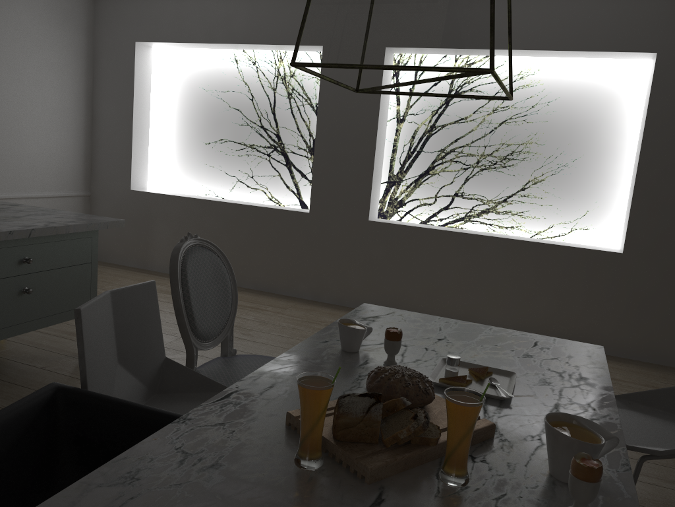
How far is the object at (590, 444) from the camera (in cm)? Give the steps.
Edges: (546, 442), (619, 442)
True size ~ 14.0 cm
Size in the image = 619 - 546 = 73 px
Focal length ~ 580 px
Depth = focal length * true size / size in the image = 580 * 14.0 / 73 = 111.2 cm
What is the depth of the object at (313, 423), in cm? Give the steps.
Edges: (319, 373), (301, 468)
True size ~ 17.4 cm
Size in the image = sqrt((319 - 301)**2 + (468 - 373)**2) = 97 px
Depth = focal length * true size / size in the image = 580 * 17.4 / 97 = 104.0 cm
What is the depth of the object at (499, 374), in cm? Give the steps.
Edges: (433, 370), (515, 387)
True size ~ 22.2 cm
Size in the image = sqrt((515 - 433)**2 + (387 - 370)**2) = 84 px
Depth = focal length * true size / size in the image = 580 * 22.2 / 84 = 153.3 cm
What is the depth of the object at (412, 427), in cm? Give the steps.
Edges: (406, 410), (406, 442)
True size ~ 6.3 cm
Size in the image = 442 - 410 = 32 px
Depth = focal length * true size / size in the image = 580 * 6.3 / 32 = 114.2 cm
